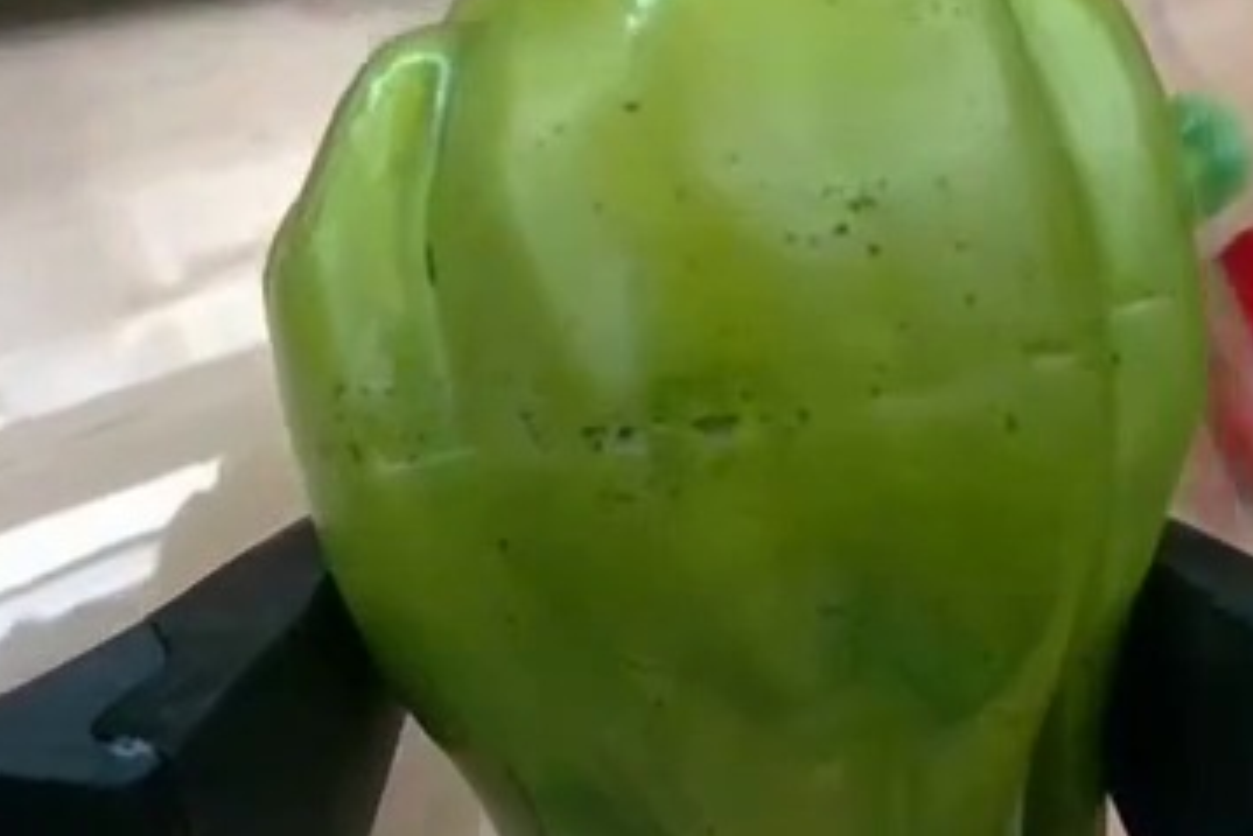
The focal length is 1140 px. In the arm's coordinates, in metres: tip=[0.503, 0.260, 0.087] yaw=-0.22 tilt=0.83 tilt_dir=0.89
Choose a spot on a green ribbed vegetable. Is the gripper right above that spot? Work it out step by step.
Green ribbed vegetable: pixel (750, 365)
Spot straight below the gripper: (706, 538)
Gap right in the image ≈ -0.019 m, ignoring height (the point only appears right of the landing spot because of the viewpoint)
Gap up in the image ≈ 0.002 m
Image right, in the arm's axes = (cos(yaw), sin(yaw)) = (cos(-0.22), sin(-0.22)) = (0.976, -0.218)
Image up, in the arm's axes = (-sin(yaw), cos(yaw)) = (0.218, 0.976)
Move = gap right × image right + gap up × image up = -0.019 × (0.976, -0.218) + 0.002 × (0.218, 0.976) = (-0.018, 0.006) m
Target = tip + move = (0.503, 0.260) + (-0.018, 0.006) = (0.485, 0.266) m
Distance to move = √((-0.018)² + 0.006²) = 0.019 m
Lined up (within 0.02 m)? 0.019 < 0.02, so yes
